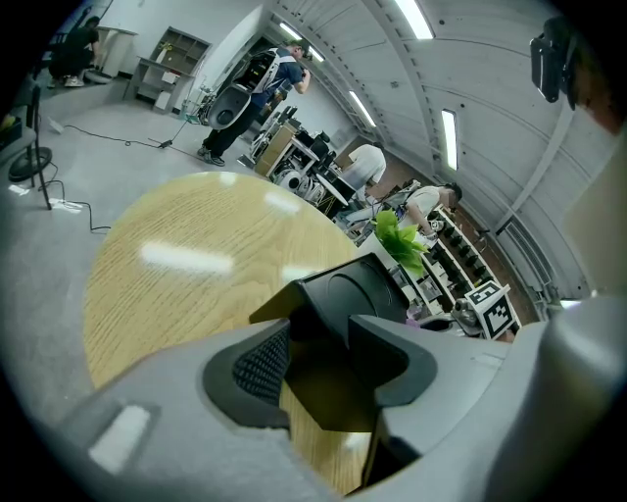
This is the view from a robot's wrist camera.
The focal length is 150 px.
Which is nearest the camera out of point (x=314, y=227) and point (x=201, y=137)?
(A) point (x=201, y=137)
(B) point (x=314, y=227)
B
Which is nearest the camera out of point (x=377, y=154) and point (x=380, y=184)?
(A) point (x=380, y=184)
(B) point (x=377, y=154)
B
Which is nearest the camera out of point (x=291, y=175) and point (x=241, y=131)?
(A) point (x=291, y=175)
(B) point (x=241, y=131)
B
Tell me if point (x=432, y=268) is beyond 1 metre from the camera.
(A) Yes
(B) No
A
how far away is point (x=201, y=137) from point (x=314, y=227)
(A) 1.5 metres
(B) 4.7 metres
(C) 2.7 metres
C
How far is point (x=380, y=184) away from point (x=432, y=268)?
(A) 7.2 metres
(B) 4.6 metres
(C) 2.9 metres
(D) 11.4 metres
C
